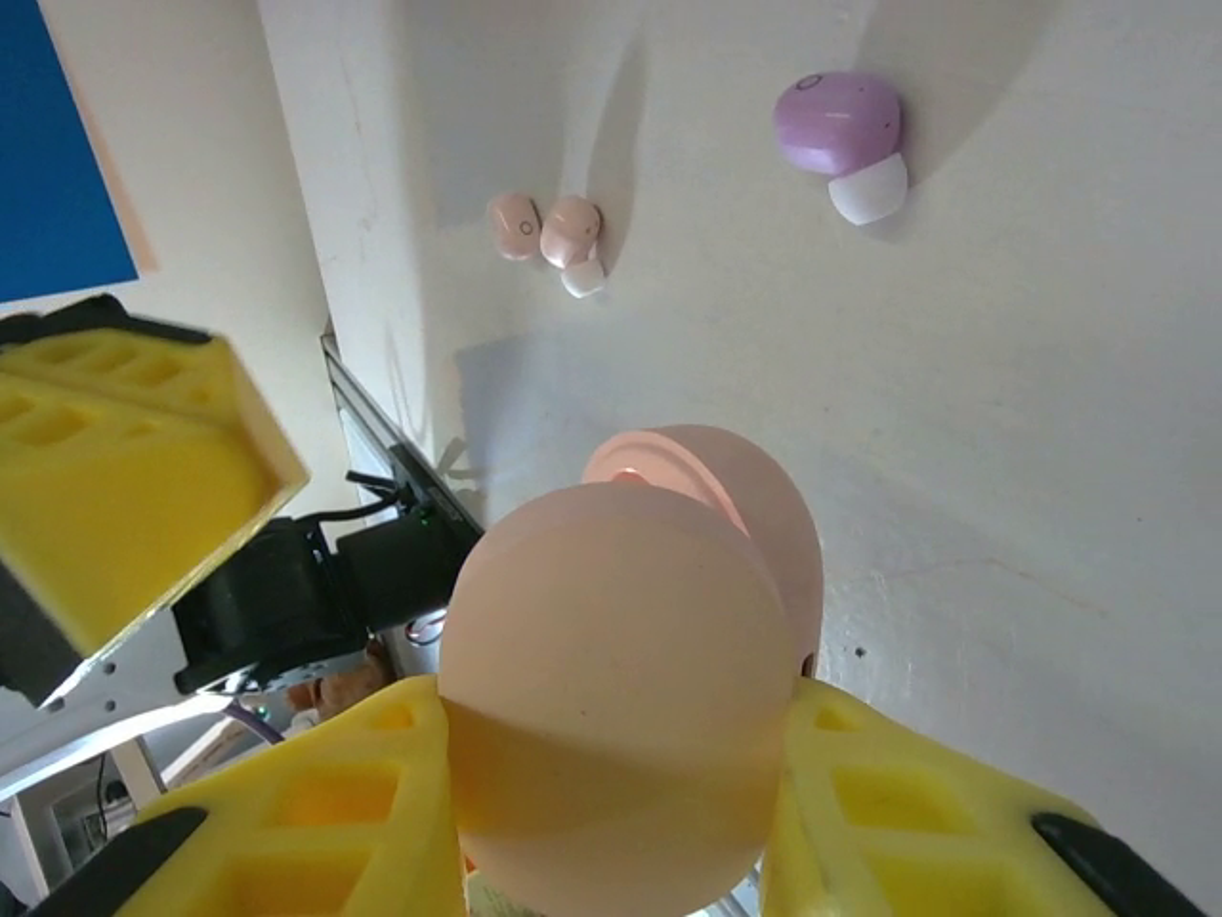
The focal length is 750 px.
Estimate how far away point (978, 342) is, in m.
0.121
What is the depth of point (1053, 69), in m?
0.099
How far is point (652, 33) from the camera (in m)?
0.166
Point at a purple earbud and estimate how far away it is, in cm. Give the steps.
Position in the image: (837, 123)
Endpoints: (832, 72), (848, 219)
Apparent span = sqrt((848 - 832)^2 + (219 - 72)^2) = 148 px
Real span ≈ 2.3 cm
Depth = focal length * real span / apparent span = 750 * 2.3 / 148 = 11.7 cm
